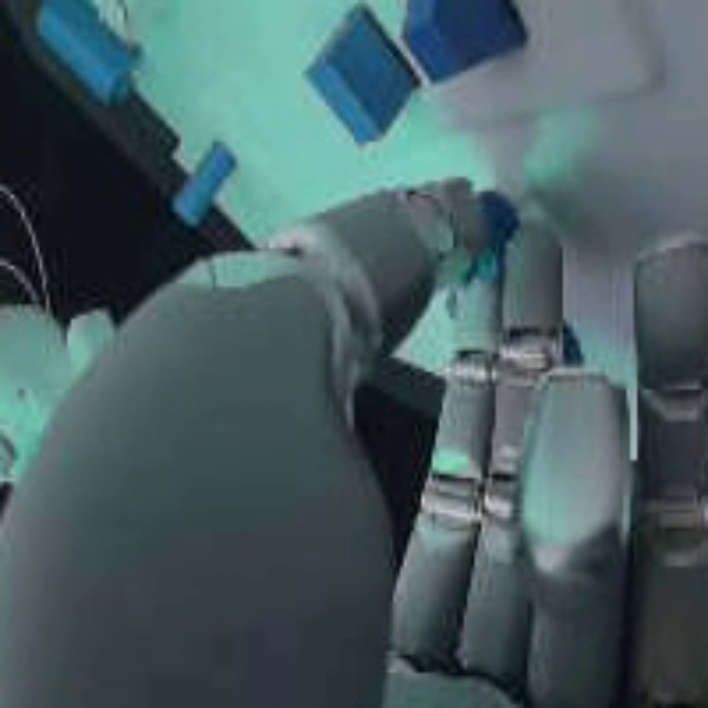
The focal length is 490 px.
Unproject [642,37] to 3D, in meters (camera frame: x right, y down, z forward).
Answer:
(0.047, -0.043, 0.065)

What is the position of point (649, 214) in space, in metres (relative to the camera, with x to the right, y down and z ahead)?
(0.067, -0.026, 0.095)

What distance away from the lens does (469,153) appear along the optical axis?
0.124 meters

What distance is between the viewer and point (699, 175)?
0.078 meters

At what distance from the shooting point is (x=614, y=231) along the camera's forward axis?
108mm

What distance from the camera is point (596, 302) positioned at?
13.5 centimetres

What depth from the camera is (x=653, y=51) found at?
0.066 metres

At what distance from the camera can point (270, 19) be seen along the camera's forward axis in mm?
134

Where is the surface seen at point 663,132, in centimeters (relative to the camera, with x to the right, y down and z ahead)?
(5.9, -3.5, 7.8)

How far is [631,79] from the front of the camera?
0.068 meters

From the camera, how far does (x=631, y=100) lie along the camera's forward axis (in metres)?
0.078

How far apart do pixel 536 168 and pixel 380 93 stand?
0.135 ft

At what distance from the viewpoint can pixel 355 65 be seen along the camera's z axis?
101mm
